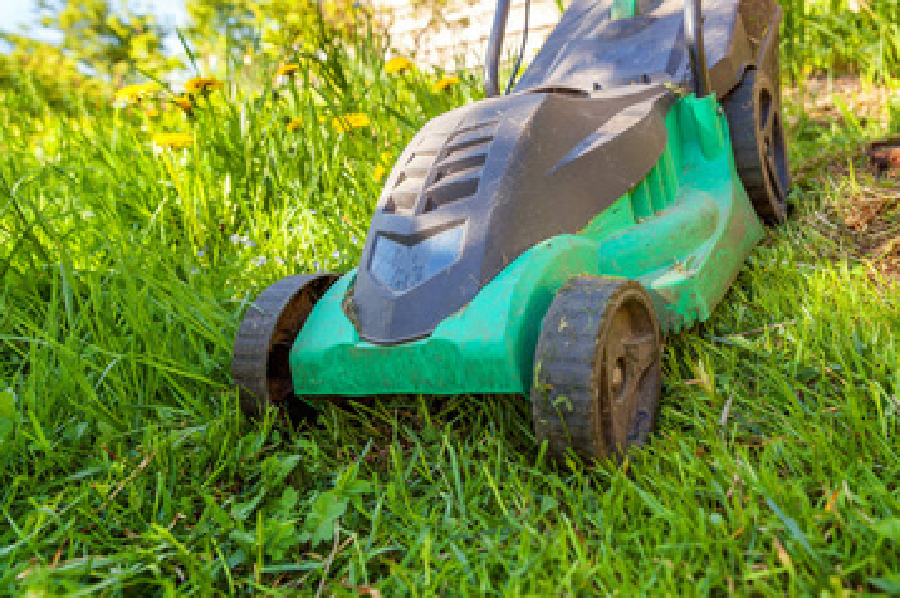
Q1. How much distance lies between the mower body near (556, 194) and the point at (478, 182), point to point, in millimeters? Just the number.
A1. 76

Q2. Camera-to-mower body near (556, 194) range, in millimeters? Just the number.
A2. 926

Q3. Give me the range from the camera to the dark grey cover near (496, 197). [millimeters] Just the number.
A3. 882

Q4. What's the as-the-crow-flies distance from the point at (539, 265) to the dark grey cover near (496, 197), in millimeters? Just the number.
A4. 77

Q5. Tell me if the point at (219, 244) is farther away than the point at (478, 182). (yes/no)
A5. yes

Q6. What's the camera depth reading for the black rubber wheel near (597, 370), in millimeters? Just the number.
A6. 785

